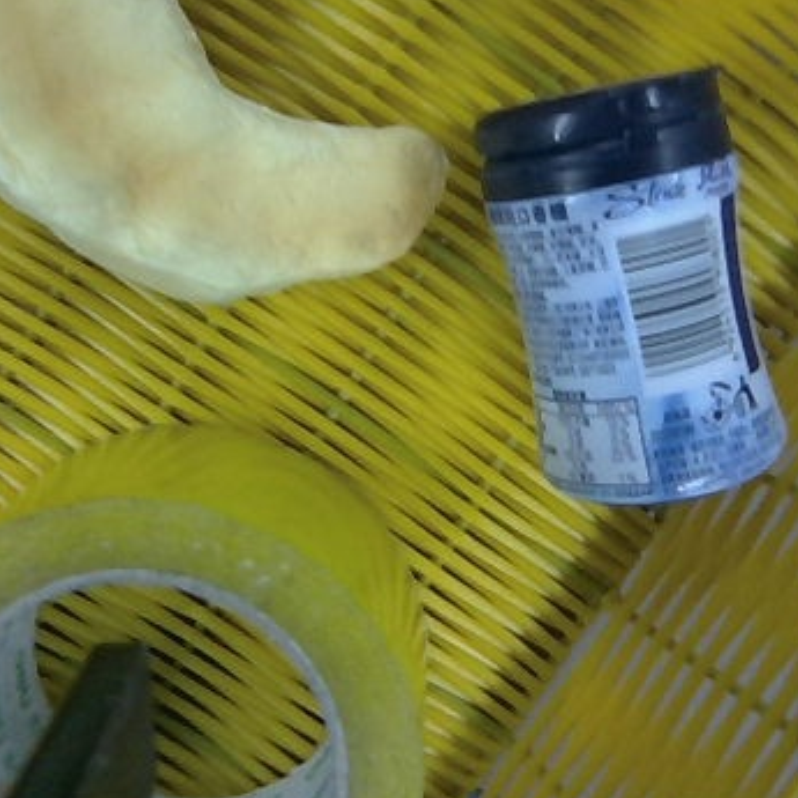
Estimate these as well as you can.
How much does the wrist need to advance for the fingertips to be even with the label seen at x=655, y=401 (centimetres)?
approx. 4.1 cm

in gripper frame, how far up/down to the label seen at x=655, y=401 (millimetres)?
up: 31 mm

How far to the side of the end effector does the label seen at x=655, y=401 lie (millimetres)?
right: 36 mm

